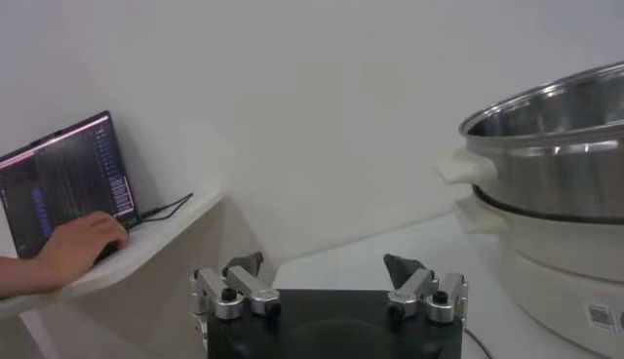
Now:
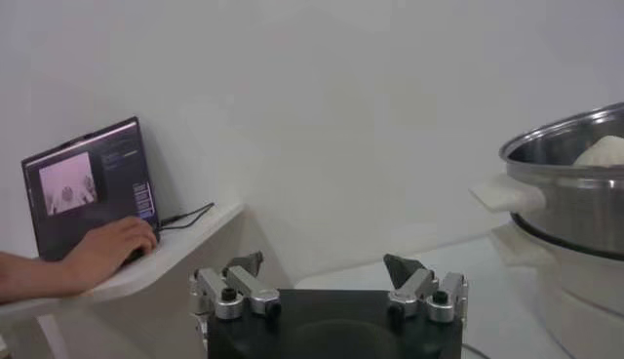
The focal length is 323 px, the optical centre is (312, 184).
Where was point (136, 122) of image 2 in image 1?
[107, 116]
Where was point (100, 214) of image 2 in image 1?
[78, 209]
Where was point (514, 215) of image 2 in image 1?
[474, 186]
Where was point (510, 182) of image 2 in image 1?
[467, 156]
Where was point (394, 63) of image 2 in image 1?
[363, 45]
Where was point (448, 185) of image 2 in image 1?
[420, 163]
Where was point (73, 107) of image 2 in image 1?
[41, 104]
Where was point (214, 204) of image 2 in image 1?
[192, 194]
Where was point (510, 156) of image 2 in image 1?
[469, 131]
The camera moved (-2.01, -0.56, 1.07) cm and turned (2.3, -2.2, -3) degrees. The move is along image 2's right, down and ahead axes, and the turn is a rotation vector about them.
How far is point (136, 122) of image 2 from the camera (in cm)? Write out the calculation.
Same point in image 1: (107, 116)
Lens distortion: small
Without the rotation = (107, 116) rotated by (-2.3, 2.2, 3) degrees = (129, 121)
Disparity in x = 129 - 136 = -7 px, too small to triangulate
Depth ~ 69.8 cm
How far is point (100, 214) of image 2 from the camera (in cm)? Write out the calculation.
Same point in image 1: (78, 209)
Lens distortion: small
Without the rotation = (78, 209) rotated by (-2.3, 2.2, 3) degrees = (94, 210)
Disparity in x = 94 - 100 = -6 px, too small to triangulate
Depth ~ 72.7 cm
